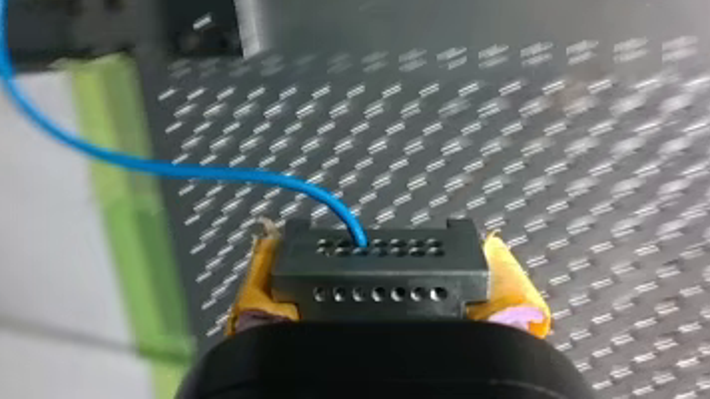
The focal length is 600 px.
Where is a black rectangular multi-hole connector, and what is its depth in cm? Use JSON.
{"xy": [415, 276], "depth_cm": 11.0}
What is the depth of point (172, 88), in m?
0.354
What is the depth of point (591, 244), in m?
0.299
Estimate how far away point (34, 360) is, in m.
0.481
